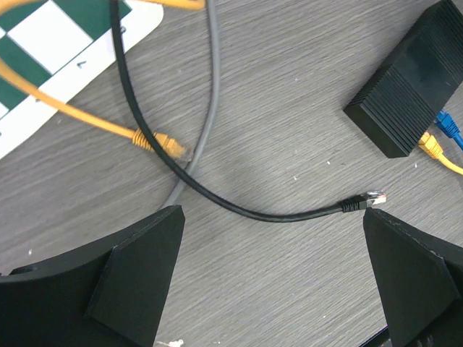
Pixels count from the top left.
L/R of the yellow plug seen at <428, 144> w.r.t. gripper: right
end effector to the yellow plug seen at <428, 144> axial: 12.7 cm
